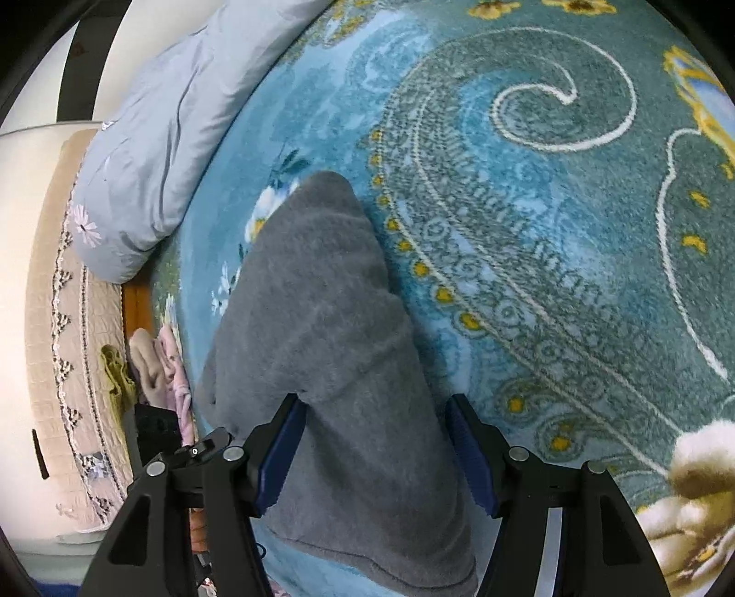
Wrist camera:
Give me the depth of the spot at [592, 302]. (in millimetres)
Roughly 80 mm from the viewpoint.
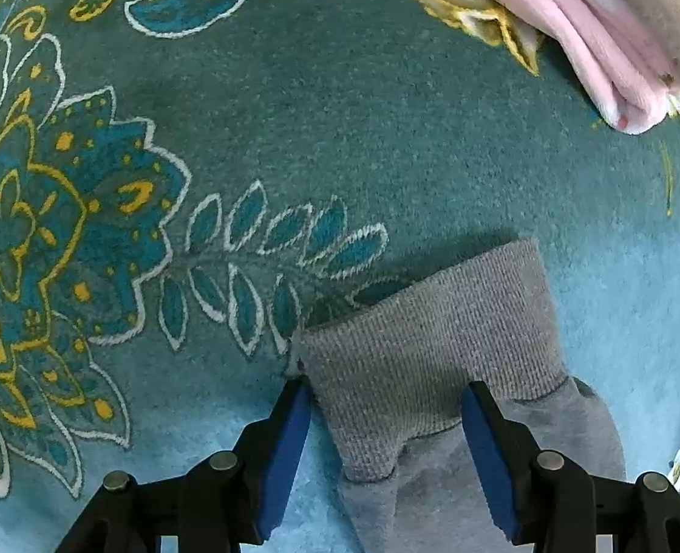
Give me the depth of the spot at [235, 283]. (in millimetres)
Roughly 109 mm from the viewpoint.
